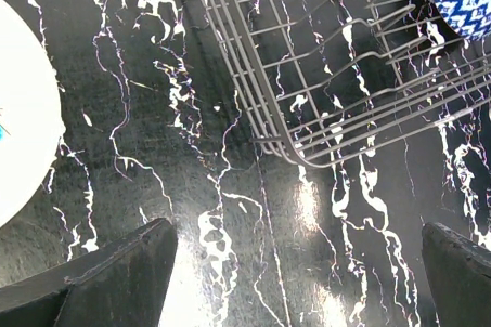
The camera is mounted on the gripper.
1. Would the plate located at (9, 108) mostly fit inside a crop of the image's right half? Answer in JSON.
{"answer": "no"}
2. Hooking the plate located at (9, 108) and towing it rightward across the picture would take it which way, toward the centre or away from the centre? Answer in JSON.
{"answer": "toward the centre"}
